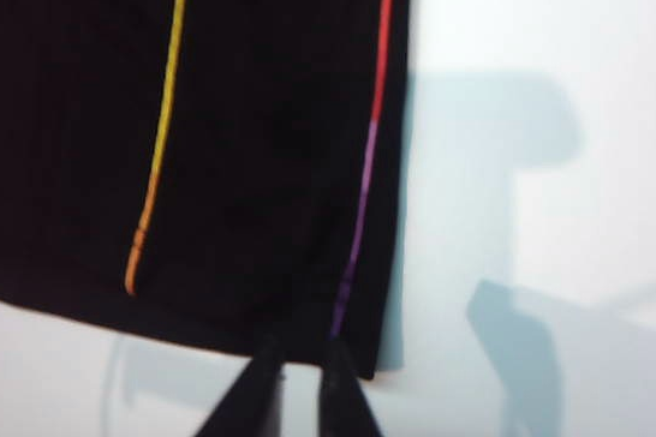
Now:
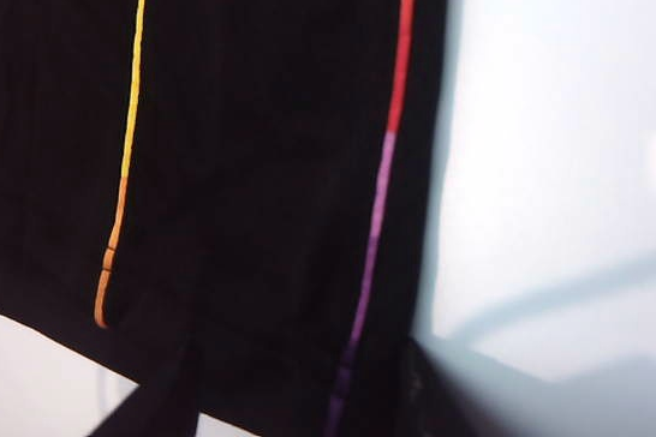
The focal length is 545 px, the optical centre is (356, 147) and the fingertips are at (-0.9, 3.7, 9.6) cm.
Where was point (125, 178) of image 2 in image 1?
[156, 174]
